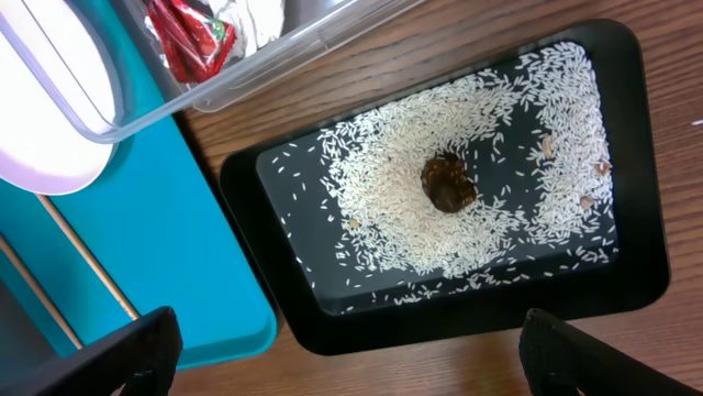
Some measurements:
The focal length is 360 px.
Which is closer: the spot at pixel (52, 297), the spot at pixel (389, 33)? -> The spot at pixel (389, 33).
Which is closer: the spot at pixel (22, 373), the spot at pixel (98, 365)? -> The spot at pixel (98, 365).
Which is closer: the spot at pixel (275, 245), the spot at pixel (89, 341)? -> The spot at pixel (275, 245).
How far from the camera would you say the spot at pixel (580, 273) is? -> 27.3 centimeters.
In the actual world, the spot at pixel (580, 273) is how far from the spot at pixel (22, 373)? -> 59.0 centimeters.
